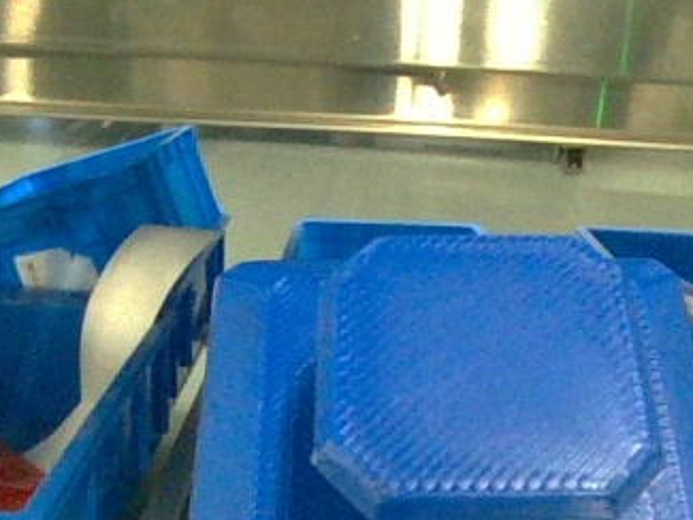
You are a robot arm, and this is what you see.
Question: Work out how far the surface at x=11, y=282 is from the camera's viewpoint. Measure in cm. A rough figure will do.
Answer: Approximately 109 cm

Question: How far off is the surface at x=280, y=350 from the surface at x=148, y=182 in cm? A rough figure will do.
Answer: Approximately 107 cm

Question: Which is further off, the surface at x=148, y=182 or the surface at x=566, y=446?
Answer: The surface at x=148, y=182

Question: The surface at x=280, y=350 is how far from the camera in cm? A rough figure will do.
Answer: Approximately 7 cm

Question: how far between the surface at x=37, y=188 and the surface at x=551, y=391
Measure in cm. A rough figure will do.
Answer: Approximately 114 cm

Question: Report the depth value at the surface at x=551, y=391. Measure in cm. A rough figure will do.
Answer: Approximately 6 cm

